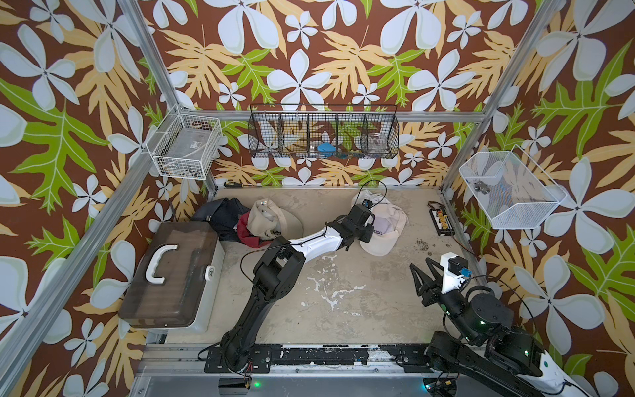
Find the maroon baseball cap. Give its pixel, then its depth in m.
(250, 240), 0.902 m
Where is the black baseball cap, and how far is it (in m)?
(224, 213), 1.025 m
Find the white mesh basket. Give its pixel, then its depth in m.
(515, 193), 0.819 m
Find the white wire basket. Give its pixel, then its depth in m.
(182, 146), 0.868 m
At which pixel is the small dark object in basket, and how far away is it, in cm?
(479, 186), 86.5 cm
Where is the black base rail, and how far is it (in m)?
(413, 358), 0.754 m
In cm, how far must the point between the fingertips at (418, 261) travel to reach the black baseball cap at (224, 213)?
77.0
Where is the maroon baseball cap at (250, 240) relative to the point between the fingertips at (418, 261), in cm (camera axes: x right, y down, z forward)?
-51.9, -2.7, 25.1
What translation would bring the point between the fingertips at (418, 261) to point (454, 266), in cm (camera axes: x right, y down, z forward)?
2.3, -1.7, -13.2
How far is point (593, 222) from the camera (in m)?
0.579
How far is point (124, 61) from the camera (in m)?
0.697
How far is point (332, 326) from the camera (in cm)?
82.4
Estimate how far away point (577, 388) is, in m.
0.472
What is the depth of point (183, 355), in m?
0.783
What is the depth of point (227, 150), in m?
1.097
